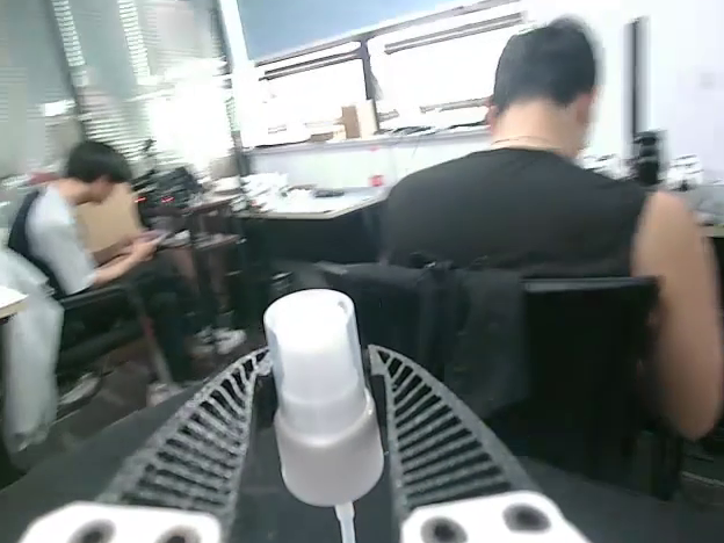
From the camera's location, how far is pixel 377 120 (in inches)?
98.85

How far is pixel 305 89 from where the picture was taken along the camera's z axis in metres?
2.657

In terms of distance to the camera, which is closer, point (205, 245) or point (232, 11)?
point (205, 245)

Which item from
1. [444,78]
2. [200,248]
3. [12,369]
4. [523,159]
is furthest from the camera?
[444,78]

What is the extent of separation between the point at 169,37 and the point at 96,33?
0.360 m

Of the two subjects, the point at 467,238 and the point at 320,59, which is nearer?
the point at 467,238

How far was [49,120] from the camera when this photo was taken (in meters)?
2.486

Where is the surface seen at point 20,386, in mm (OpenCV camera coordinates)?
(-776, 262, 1193)

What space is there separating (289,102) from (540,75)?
2.218 meters

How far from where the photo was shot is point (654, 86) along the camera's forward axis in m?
1.668

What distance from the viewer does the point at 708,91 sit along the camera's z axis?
62.17 inches

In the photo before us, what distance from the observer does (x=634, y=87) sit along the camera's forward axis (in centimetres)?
137.3

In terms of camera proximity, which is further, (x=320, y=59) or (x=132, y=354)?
(x=320, y=59)

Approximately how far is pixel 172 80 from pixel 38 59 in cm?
62.5

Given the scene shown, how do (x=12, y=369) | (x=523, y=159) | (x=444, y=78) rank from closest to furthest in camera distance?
(x=523, y=159), (x=12, y=369), (x=444, y=78)

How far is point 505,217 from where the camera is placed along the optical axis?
2.107ft

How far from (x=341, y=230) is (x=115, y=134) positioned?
1.430 m

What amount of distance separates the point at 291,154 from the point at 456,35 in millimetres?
1031

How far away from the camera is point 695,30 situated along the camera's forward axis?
5.122 ft

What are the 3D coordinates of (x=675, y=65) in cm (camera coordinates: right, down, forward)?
(95.8, -62.9, 161.7)

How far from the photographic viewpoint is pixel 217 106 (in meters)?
2.942

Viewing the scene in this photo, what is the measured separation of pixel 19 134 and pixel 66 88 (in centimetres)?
32.1

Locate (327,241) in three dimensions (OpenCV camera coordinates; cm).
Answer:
(-14.0, -12.1, 214.4)
